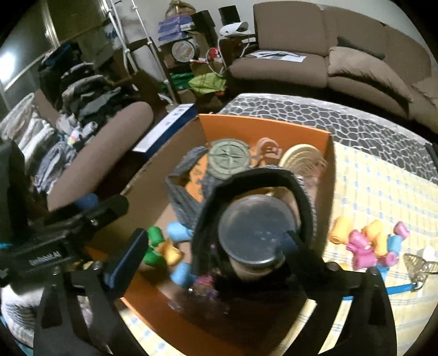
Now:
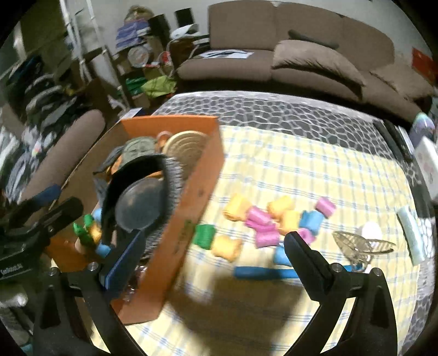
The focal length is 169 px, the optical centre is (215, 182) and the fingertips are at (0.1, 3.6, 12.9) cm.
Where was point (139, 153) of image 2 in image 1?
[231, 159]
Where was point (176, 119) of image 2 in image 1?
[281, 126]
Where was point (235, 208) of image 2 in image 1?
[343, 232]
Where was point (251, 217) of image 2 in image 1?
[353, 240]
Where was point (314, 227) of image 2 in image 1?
[397, 251]
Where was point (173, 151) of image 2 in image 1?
[289, 165]
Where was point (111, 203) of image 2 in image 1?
[208, 219]
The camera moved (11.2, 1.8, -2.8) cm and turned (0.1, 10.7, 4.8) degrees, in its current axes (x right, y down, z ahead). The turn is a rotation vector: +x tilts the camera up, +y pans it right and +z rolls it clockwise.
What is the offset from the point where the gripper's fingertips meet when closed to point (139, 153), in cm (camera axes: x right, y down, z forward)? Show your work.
In image 1: (231, 159)
Lens distortion: too large to triangulate
Depth by eye ≈ 28.1 cm
Right of the camera ≈ -13.6 cm
Down from the camera ≈ -5.1 cm
From the fingertips = (right, down, depth) − fingertips = (-13.6, -5.1, 28.1) − (0.1, 3.6, 12.9) = (-13.7, -8.7, 15.2) cm
Would closing now pinch that exact spot? no
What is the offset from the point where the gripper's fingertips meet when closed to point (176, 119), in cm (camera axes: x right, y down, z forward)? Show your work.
In image 1: (281, 126)
Lens distortion: too large to triangulate
Depth by eye ≈ 26.4 cm
Right of the camera ≈ -6.4 cm
Down from the camera ≈ -10.4 cm
From the fingertips = (right, down, depth) − fingertips = (-6.4, -10.4, 26.4) − (0.1, 3.6, 12.9) = (-6.5, -14.0, 13.5) cm
Would closing now pinch that exact spot? no
